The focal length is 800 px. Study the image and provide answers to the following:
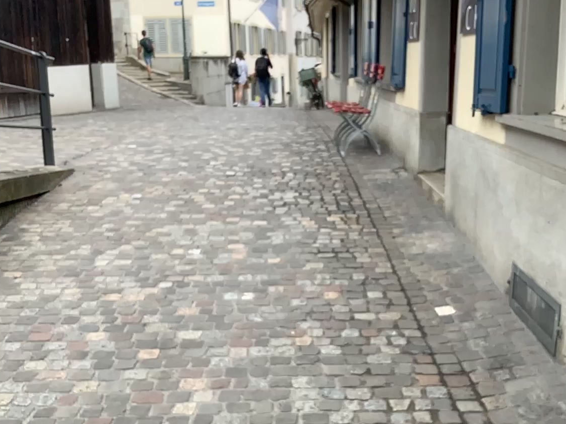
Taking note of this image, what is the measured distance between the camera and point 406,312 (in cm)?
393

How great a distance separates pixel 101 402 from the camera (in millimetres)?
3068

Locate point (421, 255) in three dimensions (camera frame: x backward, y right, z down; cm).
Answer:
(-483, 84, 27)

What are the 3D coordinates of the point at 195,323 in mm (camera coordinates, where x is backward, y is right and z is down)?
(-3826, -412, 530)

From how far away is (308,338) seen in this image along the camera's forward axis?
3.63 metres

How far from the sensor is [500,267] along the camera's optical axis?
13.4ft

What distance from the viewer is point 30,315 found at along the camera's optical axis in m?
3.95

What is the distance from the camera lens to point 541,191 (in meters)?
3.34

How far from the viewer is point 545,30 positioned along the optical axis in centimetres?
386

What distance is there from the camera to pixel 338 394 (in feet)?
10.1

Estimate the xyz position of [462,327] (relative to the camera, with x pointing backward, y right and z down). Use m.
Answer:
(-3.69, 0.84, 0.54)

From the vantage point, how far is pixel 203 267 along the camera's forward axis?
466 cm
